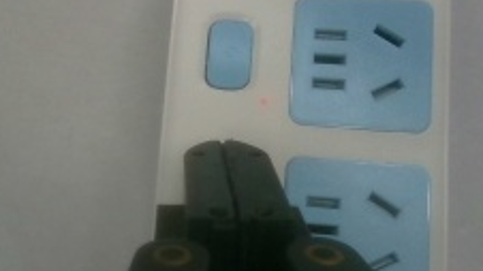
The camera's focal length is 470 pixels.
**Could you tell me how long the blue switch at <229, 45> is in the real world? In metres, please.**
0.018 m

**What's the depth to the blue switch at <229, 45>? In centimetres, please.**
11.8 cm

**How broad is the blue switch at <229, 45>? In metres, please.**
0.011 m

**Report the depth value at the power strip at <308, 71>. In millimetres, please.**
115 mm

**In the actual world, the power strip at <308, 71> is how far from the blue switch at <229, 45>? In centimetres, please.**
2.1 cm

